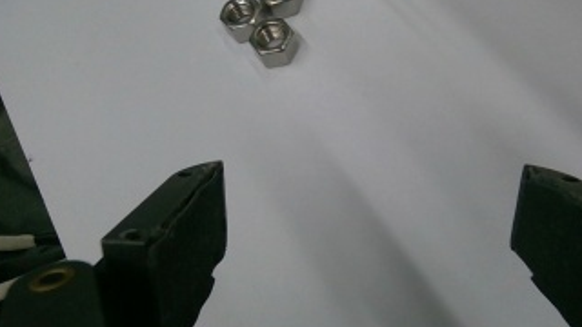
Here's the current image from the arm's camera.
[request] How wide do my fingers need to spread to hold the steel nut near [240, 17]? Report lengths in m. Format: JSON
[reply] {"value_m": 0.024}
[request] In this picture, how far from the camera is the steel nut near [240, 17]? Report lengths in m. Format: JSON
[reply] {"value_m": 0.216}
